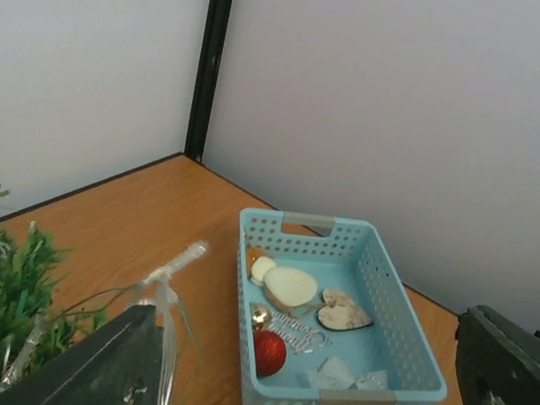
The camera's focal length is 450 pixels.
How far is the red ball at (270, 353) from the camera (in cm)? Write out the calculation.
True span ≈ 4.6 cm
Opposite edges: (268, 331), (272, 374)
Span in the image = √((272 - 268)² + (374 - 331)²) = 43 px
Distance = focal length × true span / span in the image = 450 × 4.6 / 43 = 48.1 cm
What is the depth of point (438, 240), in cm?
74.6
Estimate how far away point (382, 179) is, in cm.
76.5
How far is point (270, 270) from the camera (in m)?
0.647
